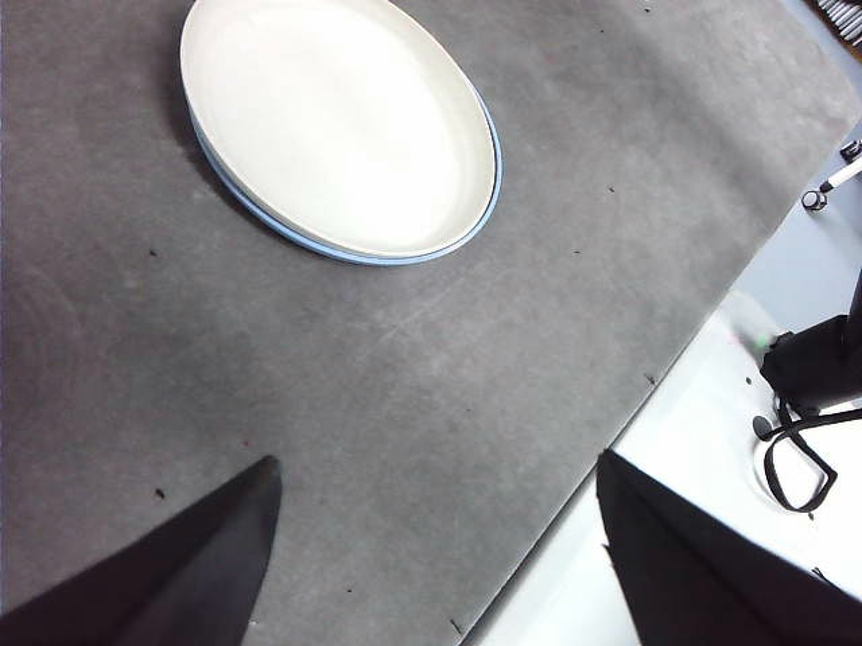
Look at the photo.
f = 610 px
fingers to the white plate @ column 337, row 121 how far About 32.4 cm
